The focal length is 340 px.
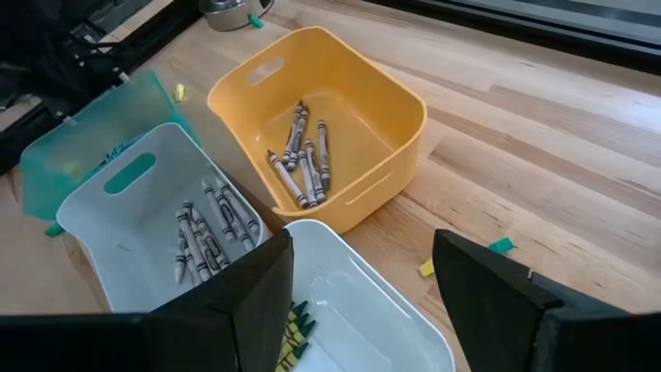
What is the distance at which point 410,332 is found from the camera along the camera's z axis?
0.811ft

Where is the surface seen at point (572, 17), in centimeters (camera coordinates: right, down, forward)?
(24.9, -17.8, 35.1)

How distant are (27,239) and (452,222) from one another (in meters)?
0.507

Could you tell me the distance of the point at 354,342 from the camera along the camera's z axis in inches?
10.11

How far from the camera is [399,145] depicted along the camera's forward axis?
1.072 ft

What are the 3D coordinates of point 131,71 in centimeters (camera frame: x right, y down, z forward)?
(-34.9, -19.3, 56.4)

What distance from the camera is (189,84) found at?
0.500 metres

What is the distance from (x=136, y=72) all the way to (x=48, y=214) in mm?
299

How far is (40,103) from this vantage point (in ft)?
1.783

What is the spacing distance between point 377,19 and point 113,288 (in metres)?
0.442

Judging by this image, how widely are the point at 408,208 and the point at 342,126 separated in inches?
4.87

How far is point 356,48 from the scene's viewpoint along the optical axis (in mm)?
442

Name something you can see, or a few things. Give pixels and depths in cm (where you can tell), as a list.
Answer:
- white tray (351, 274)
- orange tray (398, 103): 29.0 cm
- grey tray (93, 211): 32.6 cm

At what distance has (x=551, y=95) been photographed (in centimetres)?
32.6

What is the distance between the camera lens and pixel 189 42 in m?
0.564

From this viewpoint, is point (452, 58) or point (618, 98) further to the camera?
point (452, 58)

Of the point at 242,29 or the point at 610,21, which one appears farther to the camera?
the point at 242,29

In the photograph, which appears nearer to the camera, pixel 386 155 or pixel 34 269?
pixel 386 155
